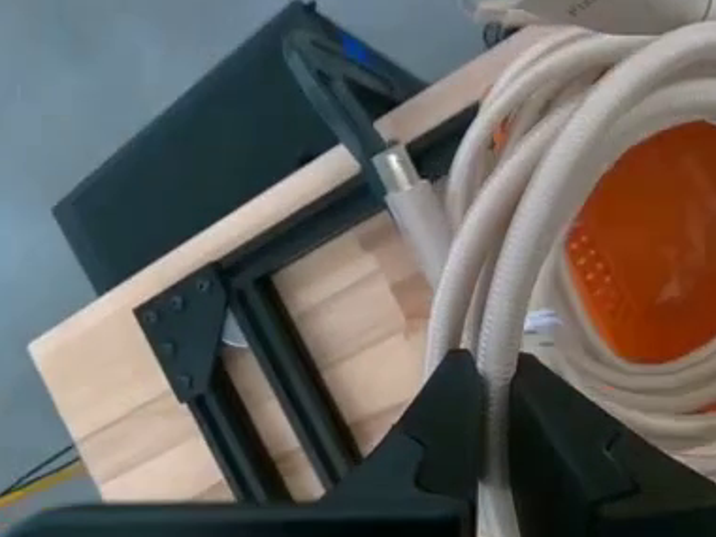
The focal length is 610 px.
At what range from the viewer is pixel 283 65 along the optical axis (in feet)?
2.360

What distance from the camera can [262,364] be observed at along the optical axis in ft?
1.101

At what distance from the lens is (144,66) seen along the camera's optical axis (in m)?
1.372

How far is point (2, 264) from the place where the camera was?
1.571m

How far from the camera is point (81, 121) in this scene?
1447mm

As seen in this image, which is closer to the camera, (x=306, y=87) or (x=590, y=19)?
(x=590, y=19)

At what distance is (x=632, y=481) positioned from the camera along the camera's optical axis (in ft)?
0.193

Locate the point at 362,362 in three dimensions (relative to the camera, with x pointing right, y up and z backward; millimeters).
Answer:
(3, -51, -335)

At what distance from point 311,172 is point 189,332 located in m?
0.111

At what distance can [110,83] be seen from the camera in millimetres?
1408

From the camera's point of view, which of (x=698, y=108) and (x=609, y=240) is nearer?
(x=698, y=108)

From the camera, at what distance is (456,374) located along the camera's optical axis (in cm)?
9.2

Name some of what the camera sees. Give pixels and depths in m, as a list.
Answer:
- orange basket (681, 234): 0.257 m
- coil (468, 319): 0.106 m

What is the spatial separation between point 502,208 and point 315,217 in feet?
0.742

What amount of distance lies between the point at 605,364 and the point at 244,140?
0.649 meters

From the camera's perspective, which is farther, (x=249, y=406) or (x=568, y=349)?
(x=249, y=406)

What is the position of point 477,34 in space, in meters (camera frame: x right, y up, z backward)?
(0.219, 0.425, -1.096)

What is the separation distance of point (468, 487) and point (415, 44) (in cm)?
117.2
